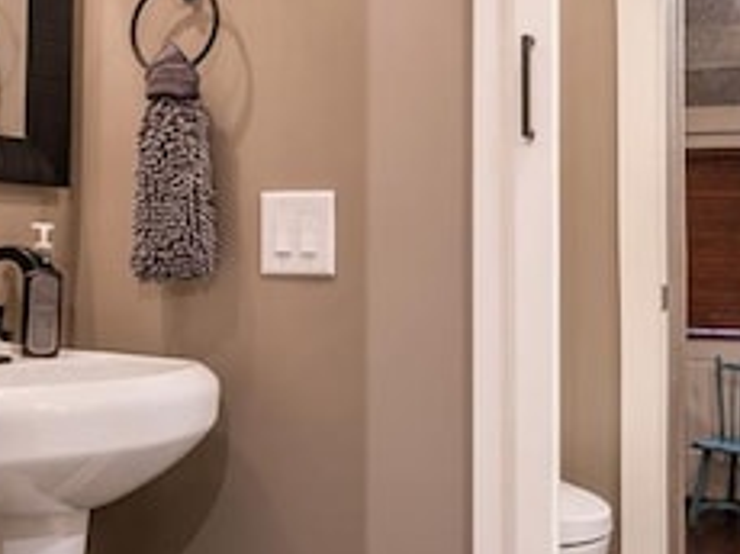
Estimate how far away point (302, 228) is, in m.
1.67
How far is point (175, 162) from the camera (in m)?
1.68
